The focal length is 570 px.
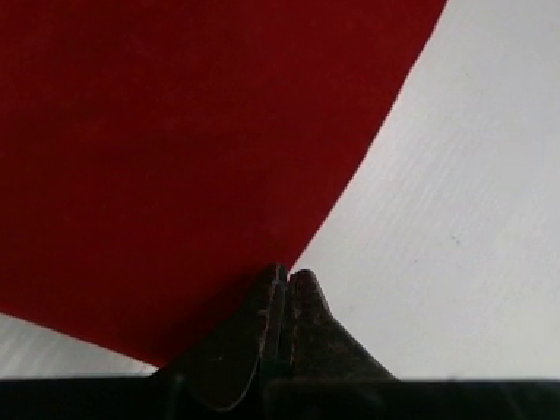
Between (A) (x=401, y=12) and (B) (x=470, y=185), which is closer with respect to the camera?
(A) (x=401, y=12)

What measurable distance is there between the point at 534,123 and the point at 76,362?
18.7 centimetres

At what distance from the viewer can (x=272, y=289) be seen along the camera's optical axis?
0.122 m

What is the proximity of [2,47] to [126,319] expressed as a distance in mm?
75

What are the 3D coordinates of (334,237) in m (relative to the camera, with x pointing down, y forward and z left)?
(0.010, 0.197, -0.019)

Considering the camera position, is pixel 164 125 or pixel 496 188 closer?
pixel 164 125

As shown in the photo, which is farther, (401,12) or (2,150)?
(401,12)

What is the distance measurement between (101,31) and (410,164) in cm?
11.2

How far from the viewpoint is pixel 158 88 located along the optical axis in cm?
15.0

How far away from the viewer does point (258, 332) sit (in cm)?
9.6

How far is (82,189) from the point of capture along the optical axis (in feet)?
0.484

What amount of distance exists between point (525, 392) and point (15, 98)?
0.136m

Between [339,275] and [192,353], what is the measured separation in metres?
0.116

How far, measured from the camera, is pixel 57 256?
149 millimetres

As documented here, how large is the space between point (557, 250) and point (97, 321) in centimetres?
18.9

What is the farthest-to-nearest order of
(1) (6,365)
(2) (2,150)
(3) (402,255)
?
1. (3) (402,255)
2. (1) (6,365)
3. (2) (2,150)

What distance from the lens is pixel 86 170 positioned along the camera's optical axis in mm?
147

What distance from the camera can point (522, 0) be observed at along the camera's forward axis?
0.695 ft

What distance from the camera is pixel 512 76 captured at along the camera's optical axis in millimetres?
215

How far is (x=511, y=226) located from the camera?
0.227 meters

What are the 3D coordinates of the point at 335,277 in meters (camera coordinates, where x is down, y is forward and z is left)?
(0.023, 0.199, -0.020)

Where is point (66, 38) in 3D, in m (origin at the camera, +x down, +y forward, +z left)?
(-0.041, 0.141, 0.051)

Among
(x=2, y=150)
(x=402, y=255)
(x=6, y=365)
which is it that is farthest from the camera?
(x=402, y=255)
